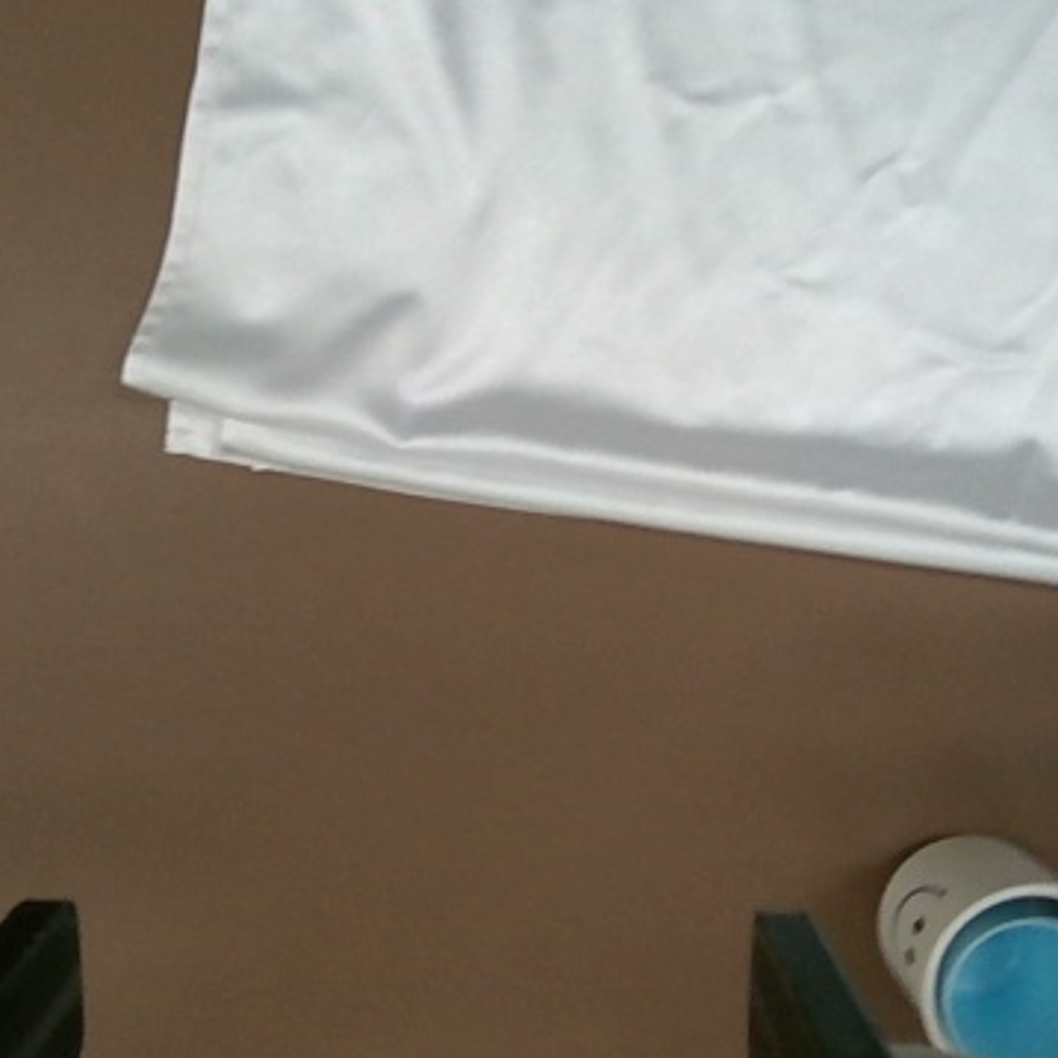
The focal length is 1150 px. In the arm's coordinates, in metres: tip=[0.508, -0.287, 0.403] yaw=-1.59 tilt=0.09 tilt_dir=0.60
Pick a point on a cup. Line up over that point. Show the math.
Cup: pixel (1027, 976)
Where the gripper would land: (512, 642)
Offset right in the image ≈ 0.217 m
Offset up in the image ≈ -0.135 m
Image right, in the arm's axes = (cos(yaw), sin(yaw)) = (cos(-1.59), sin(-1.59)) = (-0.019, -1.000)
Image up, in the arm's axes = (-sin(yaw), cos(yaw)) = (1.000, -0.019)
Move = offset right × image right + offset up × image up = 0.217 × (-0.019, -1.000) + (-0.135) × (1.000, -0.019) = (-0.139, -0.214) m
Goal = tip + move = (0.508, -0.287) + (-0.139, -0.214) = (0.369, -0.501) m
Distance to move = √((-0.139)² + (-0.214)²) = 0.255 m
Lined up to begin with (within 0.02 m)? 0.255 ≥ 0.02, so no
